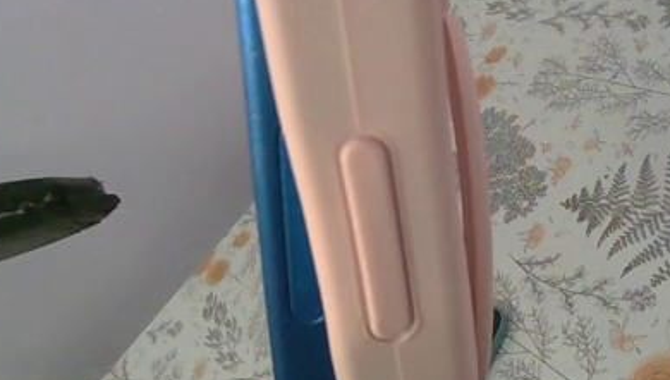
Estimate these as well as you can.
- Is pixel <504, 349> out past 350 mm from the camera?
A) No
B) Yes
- B) Yes
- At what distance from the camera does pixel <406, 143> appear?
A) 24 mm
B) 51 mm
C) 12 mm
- B) 51 mm
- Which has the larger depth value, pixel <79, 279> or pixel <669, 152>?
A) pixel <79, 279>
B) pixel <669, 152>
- A) pixel <79, 279>
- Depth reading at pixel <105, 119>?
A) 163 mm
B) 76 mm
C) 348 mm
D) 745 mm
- D) 745 mm
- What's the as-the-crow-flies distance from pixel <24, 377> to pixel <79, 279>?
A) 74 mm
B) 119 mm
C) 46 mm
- B) 119 mm
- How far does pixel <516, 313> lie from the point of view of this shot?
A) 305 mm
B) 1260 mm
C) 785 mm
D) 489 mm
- D) 489 mm
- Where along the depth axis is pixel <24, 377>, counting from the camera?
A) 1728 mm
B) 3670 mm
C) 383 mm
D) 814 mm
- D) 814 mm
